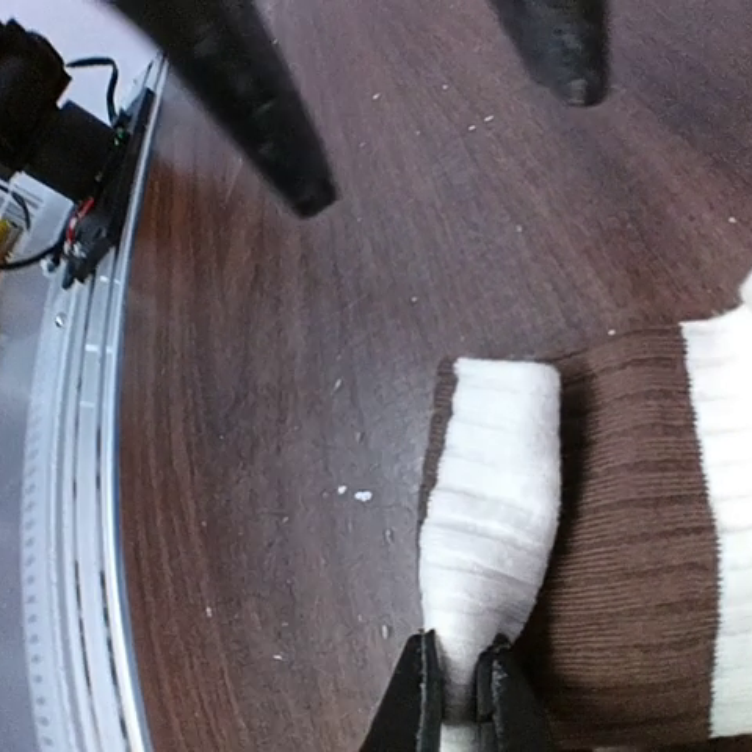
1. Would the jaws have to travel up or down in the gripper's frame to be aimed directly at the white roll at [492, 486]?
up
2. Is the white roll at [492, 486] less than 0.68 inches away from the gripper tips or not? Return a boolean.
false
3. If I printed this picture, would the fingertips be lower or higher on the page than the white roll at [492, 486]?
lower
